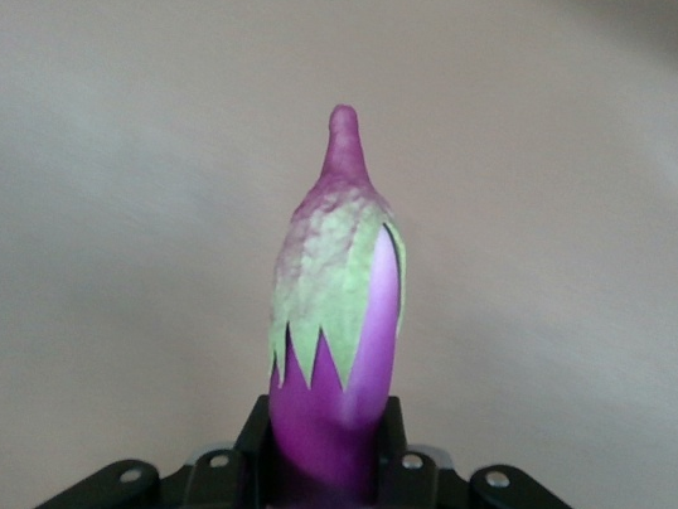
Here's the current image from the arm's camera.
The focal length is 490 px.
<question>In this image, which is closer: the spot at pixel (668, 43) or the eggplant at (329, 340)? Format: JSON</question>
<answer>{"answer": "eggplant at (329, 340)"}</answer>
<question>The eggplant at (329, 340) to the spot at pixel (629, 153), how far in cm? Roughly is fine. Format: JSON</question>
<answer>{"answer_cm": 27}</answer>
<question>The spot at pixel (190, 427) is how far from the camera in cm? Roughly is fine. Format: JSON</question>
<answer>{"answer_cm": 30}</answer>
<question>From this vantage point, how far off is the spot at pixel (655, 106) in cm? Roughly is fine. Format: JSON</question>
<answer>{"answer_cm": 30}</answer>
